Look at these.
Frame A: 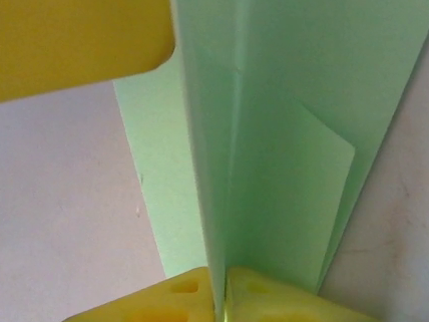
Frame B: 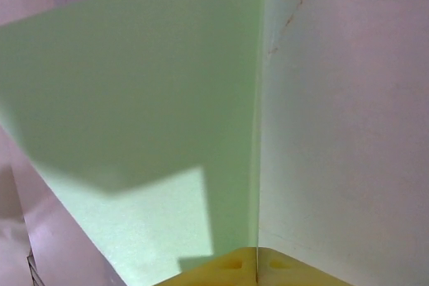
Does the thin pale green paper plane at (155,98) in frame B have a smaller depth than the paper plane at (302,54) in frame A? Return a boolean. False
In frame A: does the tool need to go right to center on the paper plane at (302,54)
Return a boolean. True
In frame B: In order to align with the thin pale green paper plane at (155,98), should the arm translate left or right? left
